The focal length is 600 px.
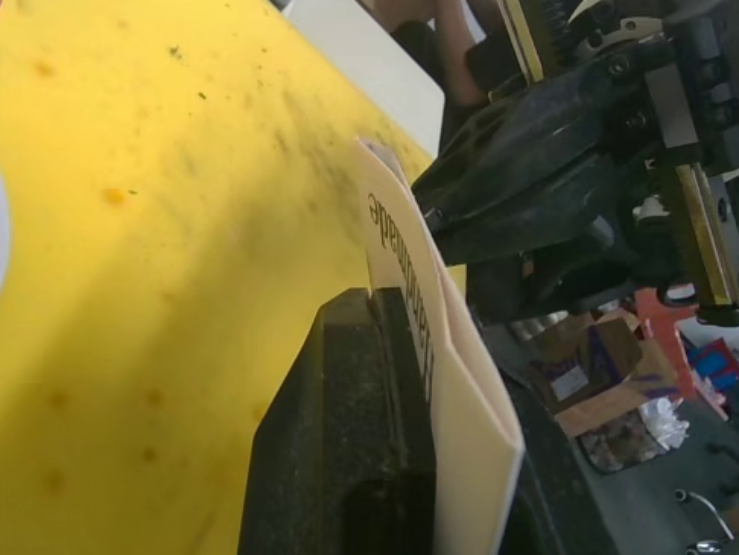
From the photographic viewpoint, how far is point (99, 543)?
115 mm

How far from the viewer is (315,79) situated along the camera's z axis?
317 mm

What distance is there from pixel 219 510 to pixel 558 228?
0.098 meters

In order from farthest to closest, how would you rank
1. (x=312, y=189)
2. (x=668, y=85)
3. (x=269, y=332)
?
(x=312, y=189) → (x=269, y=332) → (x=668, y=85)

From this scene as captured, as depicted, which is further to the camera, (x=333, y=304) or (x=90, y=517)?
(x=90, y=517)

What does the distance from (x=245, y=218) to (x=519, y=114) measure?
11.2cm

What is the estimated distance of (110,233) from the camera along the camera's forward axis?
160mm

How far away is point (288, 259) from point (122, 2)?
0.398 ft

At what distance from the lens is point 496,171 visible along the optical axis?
0.385ft

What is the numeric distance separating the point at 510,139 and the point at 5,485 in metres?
0.117

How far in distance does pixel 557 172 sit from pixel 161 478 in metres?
0.108

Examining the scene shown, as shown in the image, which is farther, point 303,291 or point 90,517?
point 303,291

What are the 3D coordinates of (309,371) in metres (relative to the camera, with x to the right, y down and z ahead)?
(-0.007, 0.011, 0.071)

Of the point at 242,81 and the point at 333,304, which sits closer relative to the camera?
the point at 333,304

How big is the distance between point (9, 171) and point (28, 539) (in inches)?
3.53

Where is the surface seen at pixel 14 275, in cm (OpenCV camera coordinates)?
(-8.1, 0.0, 13.3)

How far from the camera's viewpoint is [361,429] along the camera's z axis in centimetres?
6.3

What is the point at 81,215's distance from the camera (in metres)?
0.156

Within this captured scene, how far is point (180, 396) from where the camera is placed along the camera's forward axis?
0.483 ft

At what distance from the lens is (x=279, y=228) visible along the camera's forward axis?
0.717 ft

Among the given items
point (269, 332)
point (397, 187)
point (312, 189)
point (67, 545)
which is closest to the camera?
point (397, 187)

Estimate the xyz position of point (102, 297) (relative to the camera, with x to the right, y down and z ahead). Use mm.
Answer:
(-67, 5, 146)

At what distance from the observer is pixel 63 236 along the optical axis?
14.8 centimetres
